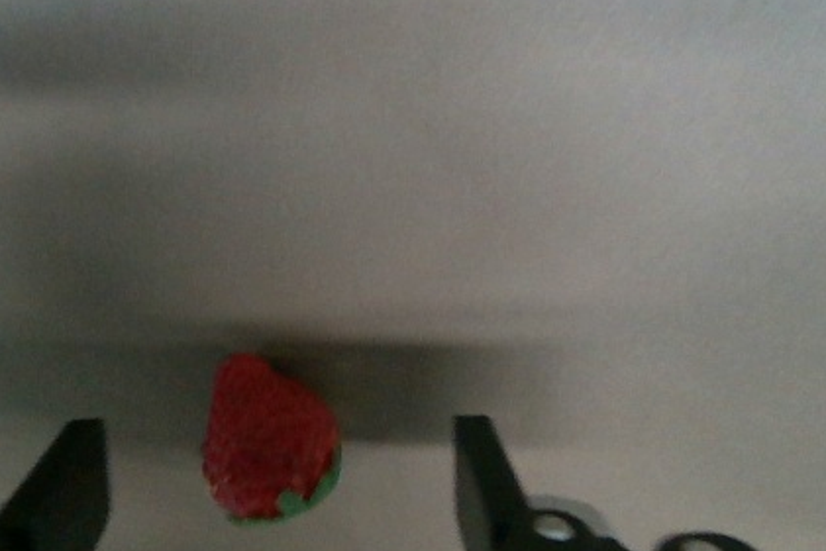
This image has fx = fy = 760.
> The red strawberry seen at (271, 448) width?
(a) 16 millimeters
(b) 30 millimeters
(b)
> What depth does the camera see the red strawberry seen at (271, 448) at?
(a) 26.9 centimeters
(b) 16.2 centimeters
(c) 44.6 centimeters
(b)
